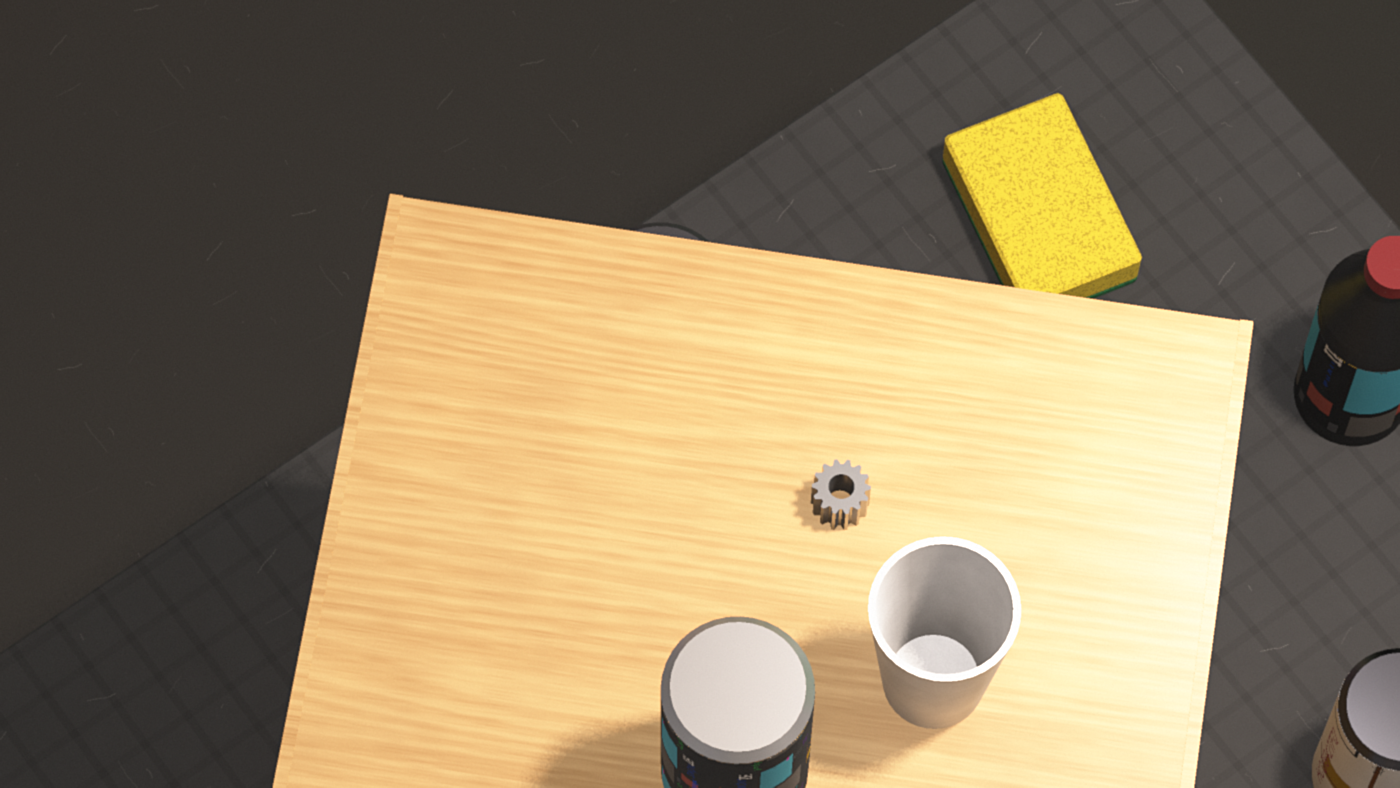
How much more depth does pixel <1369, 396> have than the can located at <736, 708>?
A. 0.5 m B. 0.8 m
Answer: A. 0.5 m
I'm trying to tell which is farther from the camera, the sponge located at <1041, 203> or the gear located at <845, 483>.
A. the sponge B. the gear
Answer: A. the sponge
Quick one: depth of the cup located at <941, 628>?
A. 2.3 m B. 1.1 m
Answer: A. 2.3 m
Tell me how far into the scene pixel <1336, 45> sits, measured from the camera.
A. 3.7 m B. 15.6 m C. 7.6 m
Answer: A. 3.7 m
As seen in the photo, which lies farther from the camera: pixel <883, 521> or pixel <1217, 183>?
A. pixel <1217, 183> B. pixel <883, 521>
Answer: A. pixel <1217, 183>
